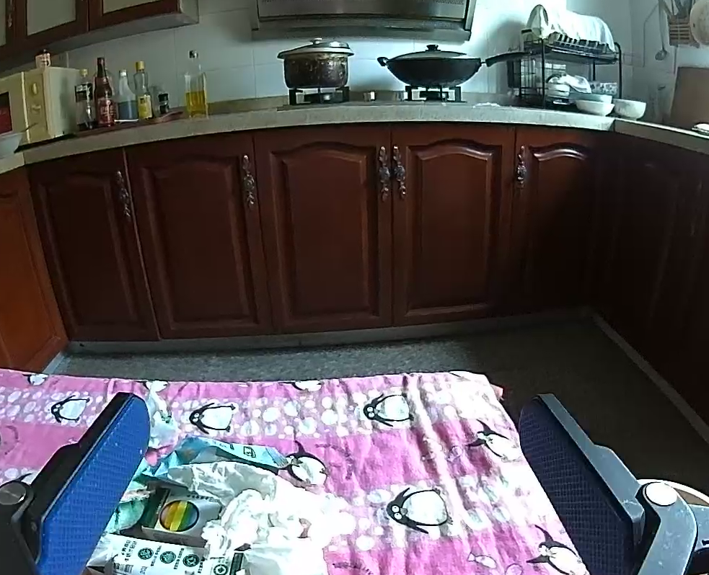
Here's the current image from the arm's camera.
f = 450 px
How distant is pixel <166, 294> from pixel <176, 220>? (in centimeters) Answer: My estimate is 25.9 centimeters.
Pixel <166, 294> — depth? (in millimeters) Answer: The depth is 1375 millimeters.
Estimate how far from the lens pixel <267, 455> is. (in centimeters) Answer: 39.1 centimeters or so.
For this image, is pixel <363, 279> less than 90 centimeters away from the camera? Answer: no
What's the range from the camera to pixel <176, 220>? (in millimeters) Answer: Its depth is about 1277 millimeters.
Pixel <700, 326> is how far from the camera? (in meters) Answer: Roughly 0.981 meters.
